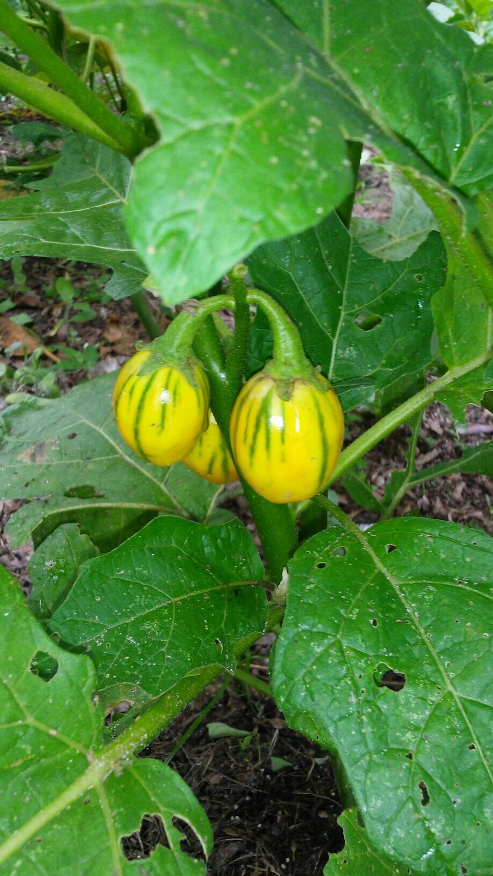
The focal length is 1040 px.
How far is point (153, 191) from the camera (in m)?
0.311
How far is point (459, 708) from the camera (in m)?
0.461
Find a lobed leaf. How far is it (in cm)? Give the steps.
Position in the image: (166, 603)
Opposite edges: (66, 644), (260, 562)
Apparent span = √((260 − 66)² + (644 − 562)²) = 211 px
True span ≈ 10.6 cm
Depth = focal length × true span ÷ apparent span = 1040 × 10.6 ÷ 211 = 52.2 cm
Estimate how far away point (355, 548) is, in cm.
51.3
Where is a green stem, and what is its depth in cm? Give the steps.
Position in the image: (260, 506)
Opposite edges: (202, 325), (281, 575)
Apparent span = √((281 − 202)² + (575 − 325)²) = 262 px
True span ≈ 13.3 cm
Depth = focal length × true span ÷ apparent span = 1040 × 13.3 ÷ 262 = 52.8 cm
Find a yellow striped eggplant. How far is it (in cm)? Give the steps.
Position in the image: (286, 436)
Opposite edges: (282, 503), (293, 380)
Apparent span = √((293 − 282)² + (503 − 380)²) = 123 px
True span ≈ 5.3 cm
Depth = focal length × true span ÷ apparent span = 1040 × 5.3 ÷ 123 = 44.8 cm
